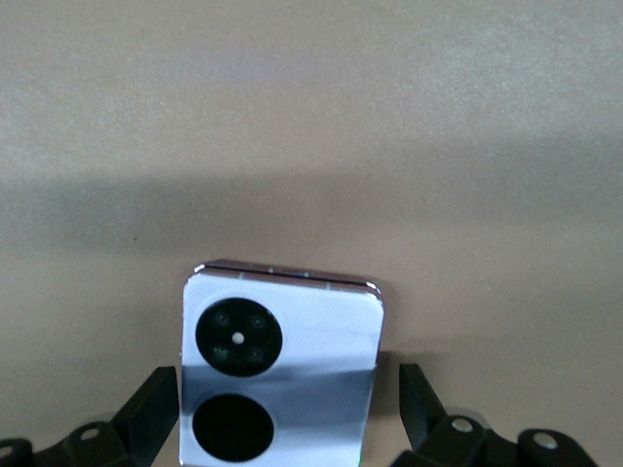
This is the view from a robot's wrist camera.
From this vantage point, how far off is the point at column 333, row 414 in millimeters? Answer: 139
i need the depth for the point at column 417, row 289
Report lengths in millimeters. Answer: 146
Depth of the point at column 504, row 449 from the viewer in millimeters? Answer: 101
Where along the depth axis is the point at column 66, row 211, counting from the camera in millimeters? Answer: 146
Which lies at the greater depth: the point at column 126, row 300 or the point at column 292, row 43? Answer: point at column 126, row 300
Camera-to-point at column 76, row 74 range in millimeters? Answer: 134
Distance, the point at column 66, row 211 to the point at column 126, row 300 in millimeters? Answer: 41
